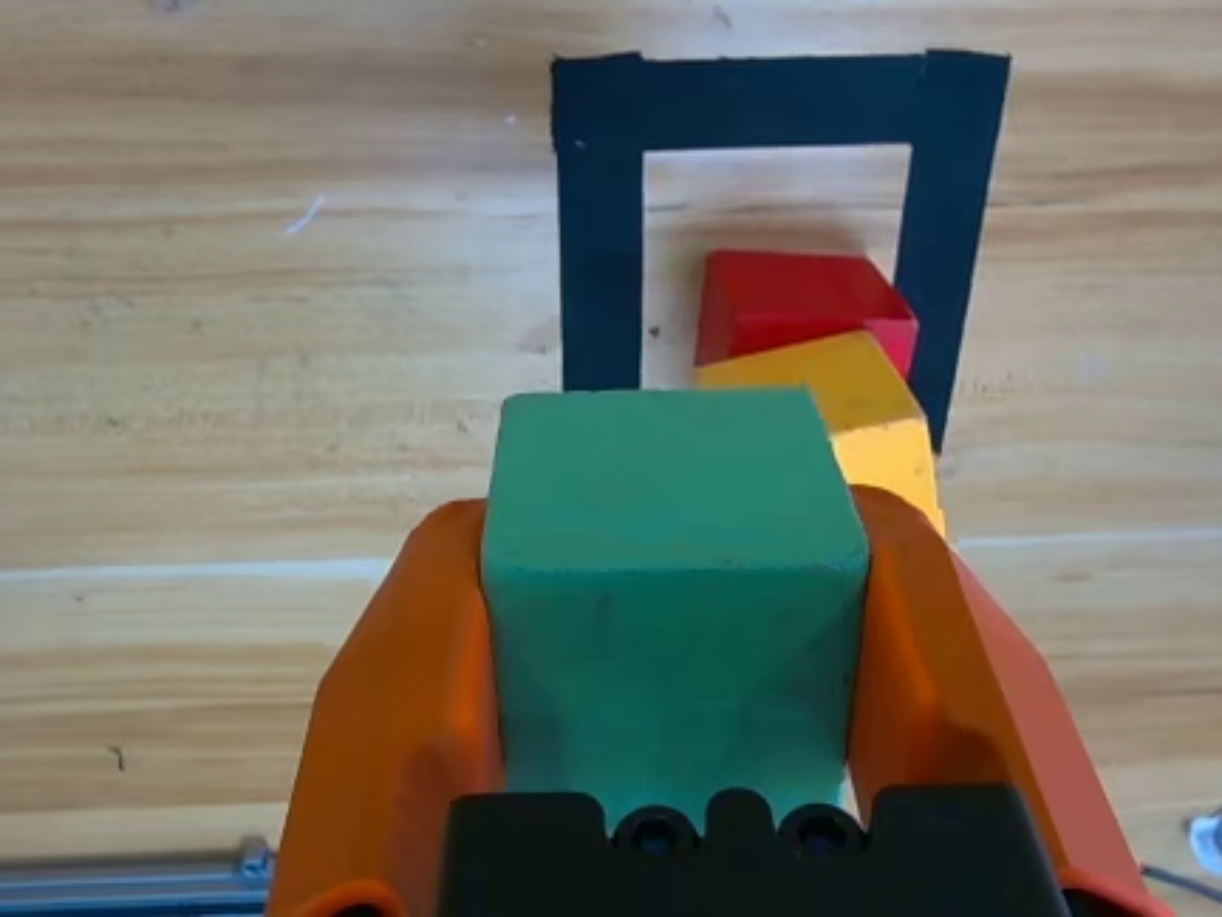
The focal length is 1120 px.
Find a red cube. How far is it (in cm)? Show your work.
Position in the image: (770, 301)
Endpoints: (702, 305), (913, 317)
Size in the image = √((913 − 702)² + (317 − 305)²) = 211 px
True size ≈ 4.8 cm
Distance = focal length × true size / size in the image = 1120 × 4.8 / 211 = 25.5 cm
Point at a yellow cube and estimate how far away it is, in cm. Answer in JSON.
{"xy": [875, 423], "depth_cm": 20.1}
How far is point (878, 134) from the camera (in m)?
0.255
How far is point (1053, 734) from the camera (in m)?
0.096
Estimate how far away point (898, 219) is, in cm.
26.6
